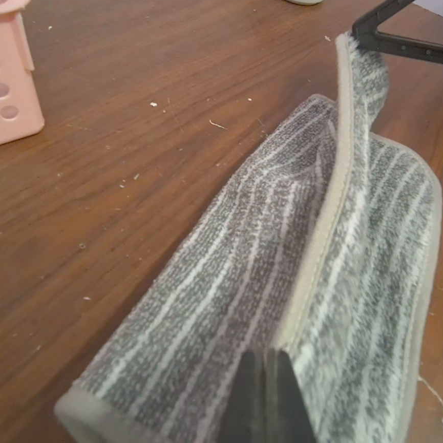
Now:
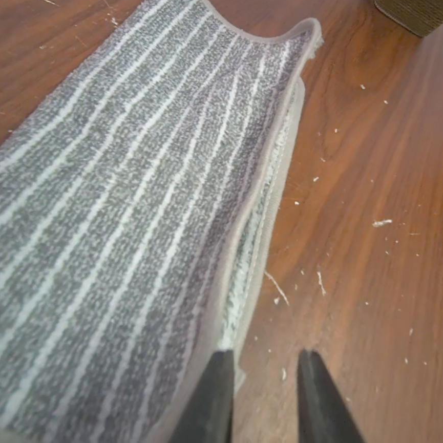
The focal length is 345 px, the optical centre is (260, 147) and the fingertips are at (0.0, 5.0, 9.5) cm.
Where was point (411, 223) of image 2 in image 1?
out of view
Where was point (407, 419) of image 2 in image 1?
out of view
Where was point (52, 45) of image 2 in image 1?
[224, 162]
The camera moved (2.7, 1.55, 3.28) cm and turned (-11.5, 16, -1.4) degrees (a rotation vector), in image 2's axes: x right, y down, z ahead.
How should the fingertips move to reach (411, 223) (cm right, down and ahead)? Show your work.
Match in image 1: out of view, so can't triangulate
Depth by eye ~ 24.2 cm
Right of the camera ~ 10.6 cm
Down from the camera ~ 5.0 cm
Offset = (right, down, depth) - fingertips = (10.6, 5.0, 24.2) - (0.0, 5.0, 9.5) = (10.6, 0.0, 14.7) cm
Is that point where the fingertips would close? no
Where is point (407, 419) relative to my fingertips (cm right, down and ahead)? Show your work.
Match in image 1: out of view, so can't triangulate
Depth by eye ~ 17.2 cm
Right of the camera ~ 7.3 cm
Down from the camera ~ 12.7 cm
Offset = (right, down, depth) - fingertips = (7.3, 12.7, 17.2) - (0.0, 5.0, 9.5) = (7.3, 7.7, 7.7) cm
Is that point where the fingertips would close? no
